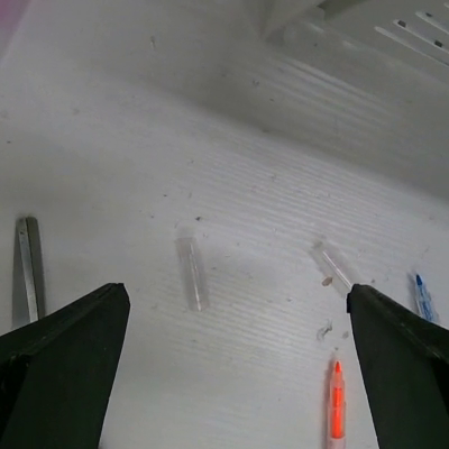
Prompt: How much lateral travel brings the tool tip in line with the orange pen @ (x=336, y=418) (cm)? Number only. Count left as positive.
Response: -5.0

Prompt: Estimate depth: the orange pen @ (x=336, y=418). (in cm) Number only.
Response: 23.7

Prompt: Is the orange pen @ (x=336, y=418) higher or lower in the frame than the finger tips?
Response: lower

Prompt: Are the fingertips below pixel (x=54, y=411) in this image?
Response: no

